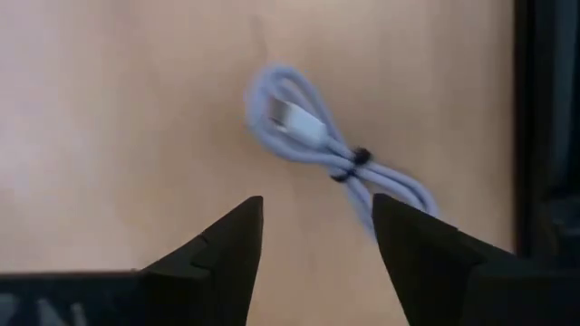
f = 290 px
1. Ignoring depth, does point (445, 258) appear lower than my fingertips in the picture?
Yes.
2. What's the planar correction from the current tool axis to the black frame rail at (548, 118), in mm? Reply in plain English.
Slide 109 mm right and 28 mm up.
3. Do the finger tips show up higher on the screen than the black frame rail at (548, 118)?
No.
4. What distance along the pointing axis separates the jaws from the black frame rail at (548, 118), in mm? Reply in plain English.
About 38 mm along the axis.
